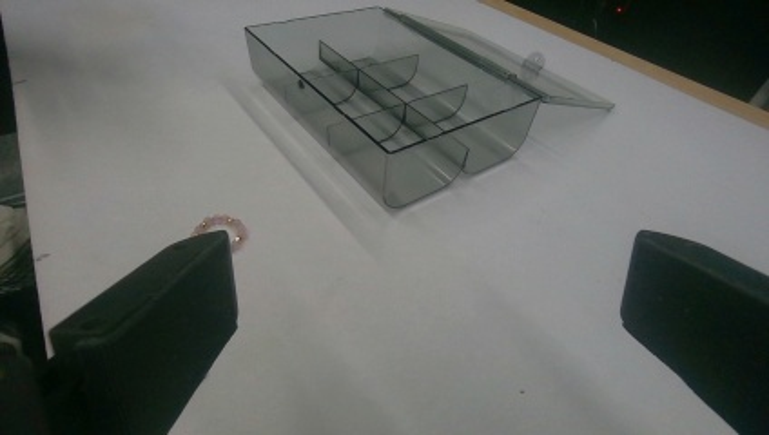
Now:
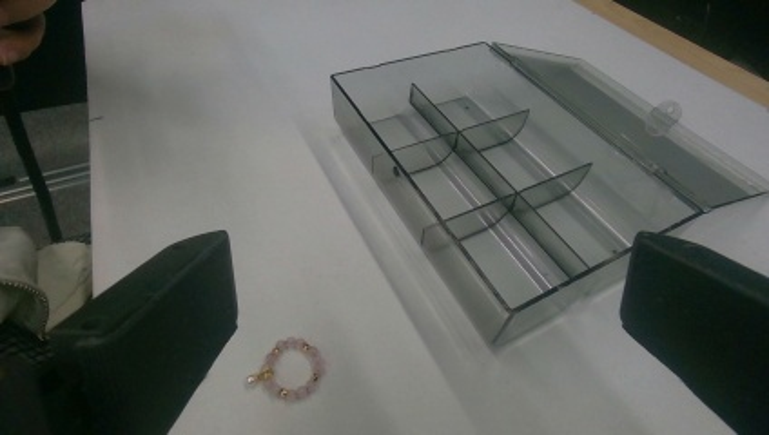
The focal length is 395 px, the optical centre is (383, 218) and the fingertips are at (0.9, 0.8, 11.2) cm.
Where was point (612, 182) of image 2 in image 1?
[483, 97]
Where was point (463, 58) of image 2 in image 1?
[361, 20]
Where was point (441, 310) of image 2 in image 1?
[348, 193]
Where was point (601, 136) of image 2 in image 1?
[469, 61]
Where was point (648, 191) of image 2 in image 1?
[506, 94]
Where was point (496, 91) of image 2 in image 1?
[392, 47]
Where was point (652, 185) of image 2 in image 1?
[508, 89]
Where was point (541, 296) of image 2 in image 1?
[414, 144]
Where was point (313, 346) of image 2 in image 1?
[236, 218]
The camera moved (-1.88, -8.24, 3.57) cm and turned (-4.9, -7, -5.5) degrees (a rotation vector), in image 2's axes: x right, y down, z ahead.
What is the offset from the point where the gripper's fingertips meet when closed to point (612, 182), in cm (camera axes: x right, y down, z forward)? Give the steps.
In image 1: (483, 97)
Lens distortion: small
Without the rotation = (483, 97) rotated by (4.9, 7, 5.5) degrees = (554, 66)
Disparity in y = 66 − 182 = -116 px
Pixels from centre = 66 − 218 = -152 px
Depth = (focal length × move down − pixels from centre × move ahead) / disparity = (395 × (-8.24) − (-152) × 3.57) / (-116) = (-3254.8 − (-542.64)) / (-116) = -2712.16 / (-116) = 23.4 cm
Right of the camera = (x − centre x) × depth / focal length = (612 − 383) × 23.4 / 395 = 13.6 cm
Down from the camera = (y − centre y) × depth / focal length = (182 − 218) × 23.4 / 395 = -2.1 cm
From the fingertips = (right, down, depth) − fingertips = (13.6, -2.1, 23.4) − (0.9, 0.8, 11.2) = (12.7, -2.9, 12.2) cm
If I closed now, would that point be between the fingertips? no
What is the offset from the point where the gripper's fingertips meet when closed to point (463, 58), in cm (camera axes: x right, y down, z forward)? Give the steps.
In image 1: (361, 20)
Lens distortion: small
Without the rotation = (361, 20) rotated by (4.9, 7, 5.5) degrees = (431, -24)
Disparity in y = -24 − 58 = -82 px
Pixels from centre = -24 − 218 = -242 px
Depth = (focal length × move down − pixels from centre × move ahead) / disparity = (395 × (-8.24) − (-242) × 3.57) / (-82) = (-3254.8 − (-863.94)) / (-82) = -2390.86 / (-82) = 29.2 cm
Right of the camera ≈ 6.0 cm
Down from the camera ≈ -11.9 cm
From the fingertips = (right, down, depth) − fingertips = (6.0, -11.9, 29.2) − (0.9, 0.8, 11.2) = (5.1, -12.7, 18.0) cm
If I closed now, would that point be between the fingertips? no
